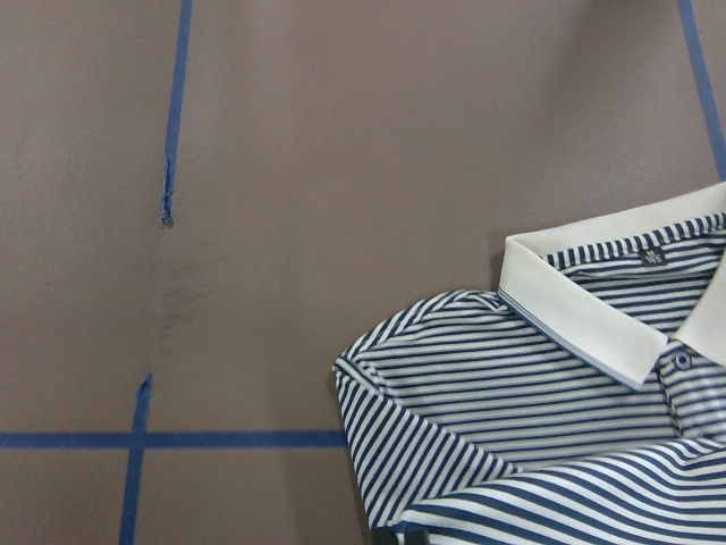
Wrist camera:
Along the camera's viewing axis, pixel (292, 400) is 34.1cm out.
The picture puts pixel (407, 388) at a depth of 33.4cm.
The estimated depth of pixel (131, 385) from the camera is 35.3cm.
The range from the camera to pixel (587, 134) is 38.0cm.
From the camera, pixel (467, 161) is more distant than pixel (600, 334) by 5.0cm.
Relative to the camera, pixel (692, 261) sits at a depth of 34.3cm.
As the crow flies, pixel (692, 261) to pixel (467, 161) is 16.2cm.
